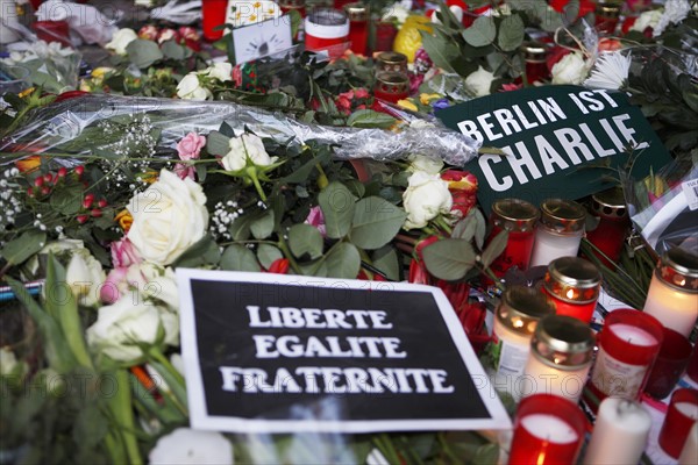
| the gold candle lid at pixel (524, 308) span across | 6 cm. |
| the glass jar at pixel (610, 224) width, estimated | 5 cm. |
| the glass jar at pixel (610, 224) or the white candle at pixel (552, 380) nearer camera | The white candle. |
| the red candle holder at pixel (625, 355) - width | 6 cm. |
